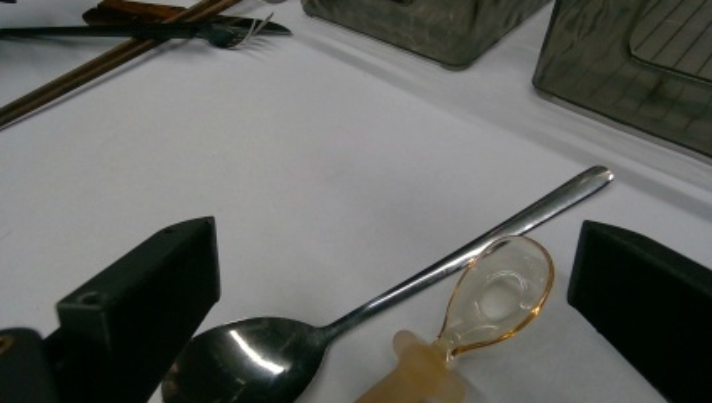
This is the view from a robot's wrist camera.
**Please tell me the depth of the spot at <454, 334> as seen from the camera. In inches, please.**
5 inches

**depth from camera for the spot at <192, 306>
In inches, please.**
3 inches

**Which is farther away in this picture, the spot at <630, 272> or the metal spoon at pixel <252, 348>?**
the metal spoon at pixel <252, 348>

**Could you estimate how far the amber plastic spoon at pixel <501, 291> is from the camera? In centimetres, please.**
13 centimetres

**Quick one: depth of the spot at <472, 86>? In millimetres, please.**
203 millimetres

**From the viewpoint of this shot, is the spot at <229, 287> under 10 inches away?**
yes

